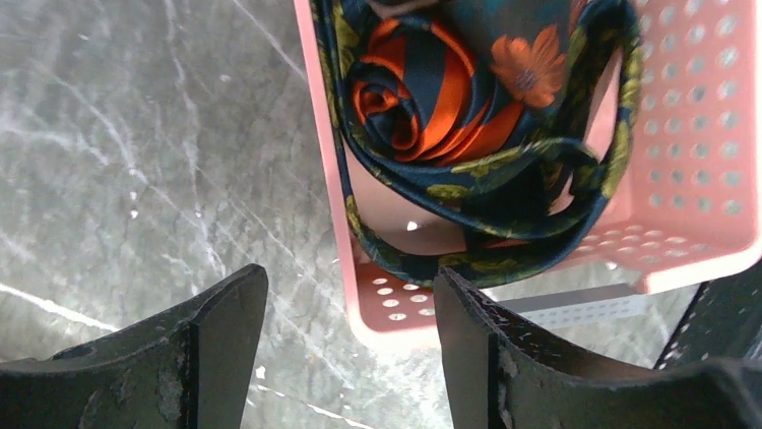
(1) how far to the basket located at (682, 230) from the fingertips
Solution: 21.2 centimetres
